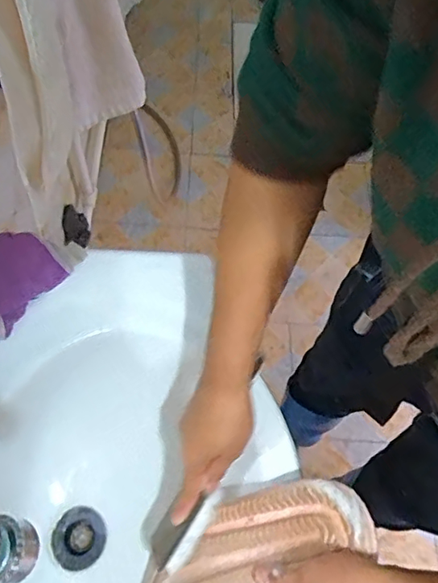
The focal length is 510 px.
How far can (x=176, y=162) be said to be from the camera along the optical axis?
1.632m

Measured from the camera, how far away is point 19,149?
16.91 inches

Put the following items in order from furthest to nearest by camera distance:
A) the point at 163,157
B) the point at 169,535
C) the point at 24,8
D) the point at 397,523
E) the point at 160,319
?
1. the point at 163,157
2. the point at 397,523
3. the point at 160,319
4. the point at 169,535
5. the point at 24,8

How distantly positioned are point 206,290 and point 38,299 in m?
0.196

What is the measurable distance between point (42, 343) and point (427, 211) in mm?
443

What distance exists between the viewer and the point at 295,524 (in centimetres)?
48.5

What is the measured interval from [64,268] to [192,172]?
1.140 metres

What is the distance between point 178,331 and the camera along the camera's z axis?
23.45 inches

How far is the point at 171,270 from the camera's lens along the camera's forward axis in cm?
61.4

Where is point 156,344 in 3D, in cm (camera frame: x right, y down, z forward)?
(-7.4, 5.7, 59.4)

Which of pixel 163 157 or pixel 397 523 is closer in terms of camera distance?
pixel 397 523

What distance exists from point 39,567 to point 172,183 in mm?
1212

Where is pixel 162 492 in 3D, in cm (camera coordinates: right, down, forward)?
(-6.8, 22.4, 61.4)

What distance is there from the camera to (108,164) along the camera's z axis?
1.554m

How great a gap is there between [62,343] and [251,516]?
10.24 inches

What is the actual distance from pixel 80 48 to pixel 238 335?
312 millimetres

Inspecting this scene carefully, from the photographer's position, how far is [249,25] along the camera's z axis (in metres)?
1.994

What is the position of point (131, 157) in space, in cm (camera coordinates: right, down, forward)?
(-27.3, -42.2, 150.8)

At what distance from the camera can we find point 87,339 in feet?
1.898

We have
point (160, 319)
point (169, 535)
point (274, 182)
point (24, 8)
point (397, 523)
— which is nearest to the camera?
point (24, 8)

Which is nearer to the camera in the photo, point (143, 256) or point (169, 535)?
point (169, 535)

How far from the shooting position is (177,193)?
5.247ft

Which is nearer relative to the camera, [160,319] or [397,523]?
[160,319]
